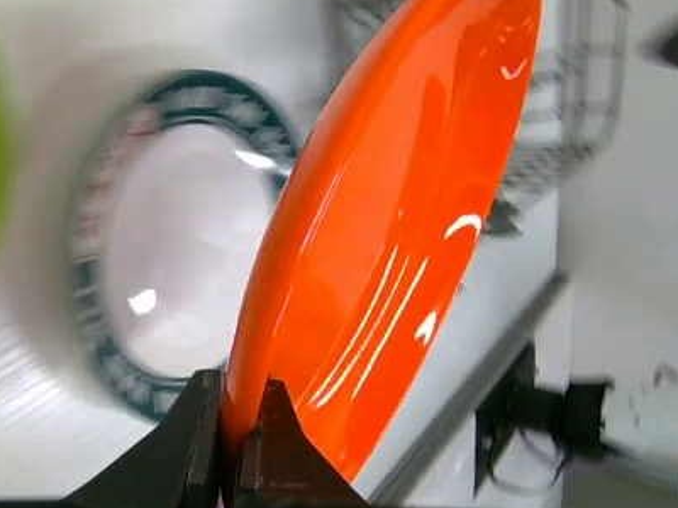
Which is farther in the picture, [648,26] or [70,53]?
[648,26]

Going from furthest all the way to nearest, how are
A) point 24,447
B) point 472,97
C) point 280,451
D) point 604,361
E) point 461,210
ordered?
point 604,361 > point 24,447 > point 461,210 > point 472,97 > point 280,451

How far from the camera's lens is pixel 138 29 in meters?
0.310

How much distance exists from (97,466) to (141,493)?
0.866 ft

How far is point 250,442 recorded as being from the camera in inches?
3.88

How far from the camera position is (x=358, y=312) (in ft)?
0.625

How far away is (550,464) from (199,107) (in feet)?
3.137

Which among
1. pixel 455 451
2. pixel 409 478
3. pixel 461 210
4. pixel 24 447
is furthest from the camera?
pixel 455 451

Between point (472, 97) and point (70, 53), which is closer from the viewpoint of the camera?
point (472, 97)

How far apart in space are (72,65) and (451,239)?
17.9 cm

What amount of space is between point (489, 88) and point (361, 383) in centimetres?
9.3

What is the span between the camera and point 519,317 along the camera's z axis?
0.876 metres

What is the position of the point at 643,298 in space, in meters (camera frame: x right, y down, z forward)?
(0.436, 0.067, 1.009)

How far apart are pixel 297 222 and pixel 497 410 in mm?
761

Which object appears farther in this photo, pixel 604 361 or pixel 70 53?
pixel 604 361

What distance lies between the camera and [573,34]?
913 millimetres

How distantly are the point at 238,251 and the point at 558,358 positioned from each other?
787 mm

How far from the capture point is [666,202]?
3.098 feet

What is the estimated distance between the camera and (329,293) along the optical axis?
0.574 feet

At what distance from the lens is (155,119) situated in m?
0.302

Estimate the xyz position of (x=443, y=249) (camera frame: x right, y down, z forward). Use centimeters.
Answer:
(3.3, -0.1, 22.0)

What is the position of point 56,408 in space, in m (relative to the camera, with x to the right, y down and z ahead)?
(-0.129, 0.071, 0.288)

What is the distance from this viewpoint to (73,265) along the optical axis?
0.267 m
